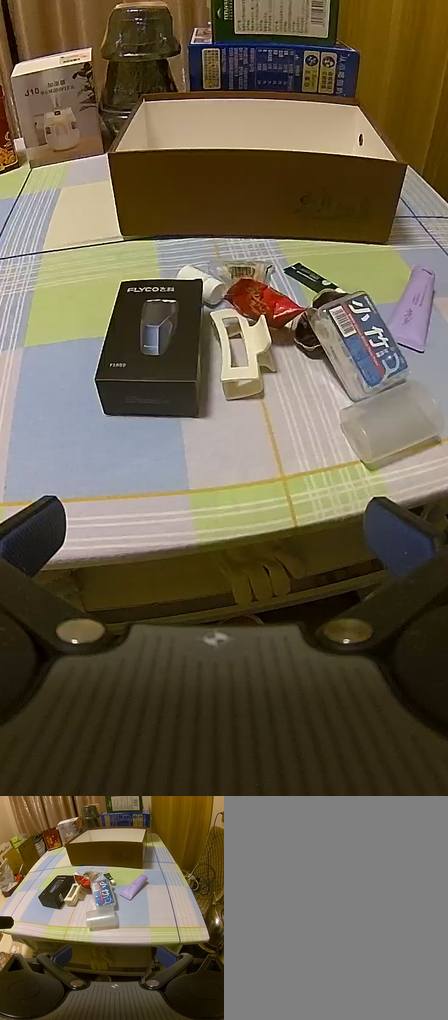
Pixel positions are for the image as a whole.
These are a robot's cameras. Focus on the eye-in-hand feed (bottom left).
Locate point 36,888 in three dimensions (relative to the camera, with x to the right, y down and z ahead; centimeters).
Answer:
(-33.0, -8.8, 49.4)

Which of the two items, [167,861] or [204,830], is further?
[204,830]

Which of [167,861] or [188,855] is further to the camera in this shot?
[188,855]

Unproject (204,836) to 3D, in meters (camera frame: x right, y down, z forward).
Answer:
(0.745, -0.604, 0.726)

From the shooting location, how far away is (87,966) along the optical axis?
0.671 meters

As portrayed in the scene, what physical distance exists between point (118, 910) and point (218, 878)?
74.9 cm

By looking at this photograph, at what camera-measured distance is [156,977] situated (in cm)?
6.0

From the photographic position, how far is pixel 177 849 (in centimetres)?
88.0

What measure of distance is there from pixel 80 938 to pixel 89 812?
68.0 cm

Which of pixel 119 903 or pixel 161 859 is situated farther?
pixel 161 859

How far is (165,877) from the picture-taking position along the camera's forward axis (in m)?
0.449

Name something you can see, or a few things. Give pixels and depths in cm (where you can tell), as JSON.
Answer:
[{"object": "open brown cardboard box", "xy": [105, 854], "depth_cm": 49.3}, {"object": "clear plastic cup", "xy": [102, 919]}, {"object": "black shaver box", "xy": [57, 892], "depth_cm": 38.1}, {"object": "quilted chair", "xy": [221, 864]}, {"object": "purple tube", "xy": [134, 887], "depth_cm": 39.4}, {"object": "red packet", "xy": [82, 880], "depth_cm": 39.9}]

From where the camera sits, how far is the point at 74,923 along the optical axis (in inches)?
13.59

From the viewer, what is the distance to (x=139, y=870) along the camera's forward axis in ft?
1.608

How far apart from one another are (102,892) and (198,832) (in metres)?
0.978

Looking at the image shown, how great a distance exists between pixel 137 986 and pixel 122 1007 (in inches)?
0.63

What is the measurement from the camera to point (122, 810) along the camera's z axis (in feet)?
1.838

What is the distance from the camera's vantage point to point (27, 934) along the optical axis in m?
0.334
